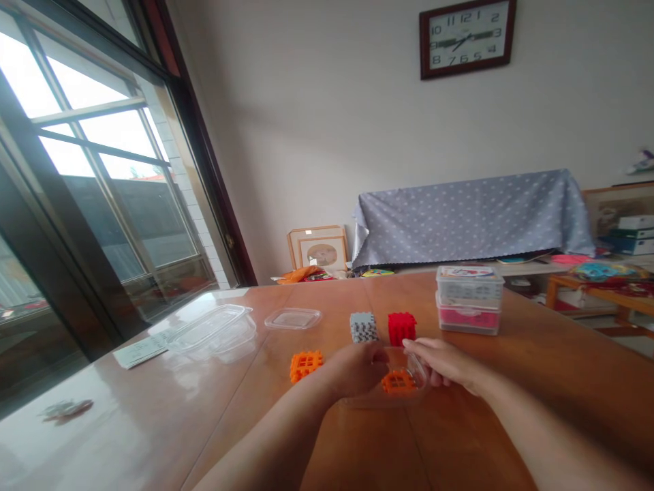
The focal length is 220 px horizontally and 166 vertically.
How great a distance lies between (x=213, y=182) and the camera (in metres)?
1.532

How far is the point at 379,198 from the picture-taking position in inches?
57.36

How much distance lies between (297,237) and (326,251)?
11.69 inches

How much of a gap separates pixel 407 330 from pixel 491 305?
0.614 feet

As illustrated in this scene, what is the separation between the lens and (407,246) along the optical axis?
1.552 m

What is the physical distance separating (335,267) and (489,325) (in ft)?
4.356

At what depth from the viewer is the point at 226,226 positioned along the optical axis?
1625mm

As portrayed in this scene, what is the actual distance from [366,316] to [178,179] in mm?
1848

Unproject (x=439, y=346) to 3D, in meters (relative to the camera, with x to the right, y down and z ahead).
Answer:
(0.188, 0.224, 0.353)

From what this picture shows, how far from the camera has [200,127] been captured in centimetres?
144.1

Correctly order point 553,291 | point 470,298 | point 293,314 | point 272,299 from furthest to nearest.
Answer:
point 553,291, point 272,299, point 293,314, point 470,298

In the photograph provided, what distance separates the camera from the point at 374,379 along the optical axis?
0.287 meters

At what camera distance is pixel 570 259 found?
4.776ft

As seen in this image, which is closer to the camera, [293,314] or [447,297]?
[447,297]

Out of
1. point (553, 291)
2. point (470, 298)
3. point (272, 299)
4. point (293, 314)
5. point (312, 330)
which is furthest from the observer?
point (553, 291)

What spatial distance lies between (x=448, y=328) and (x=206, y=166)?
174.2 cm

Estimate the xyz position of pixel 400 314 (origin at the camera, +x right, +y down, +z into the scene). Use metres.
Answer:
(0.167, 0.211, 0.487)

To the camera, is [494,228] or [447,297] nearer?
[447,297]

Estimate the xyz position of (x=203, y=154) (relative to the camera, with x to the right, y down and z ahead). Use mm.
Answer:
(-807, -785, 1458)

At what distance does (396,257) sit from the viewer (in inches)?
62.19

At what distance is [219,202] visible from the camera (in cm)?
158.1

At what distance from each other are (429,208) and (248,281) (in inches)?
61.70
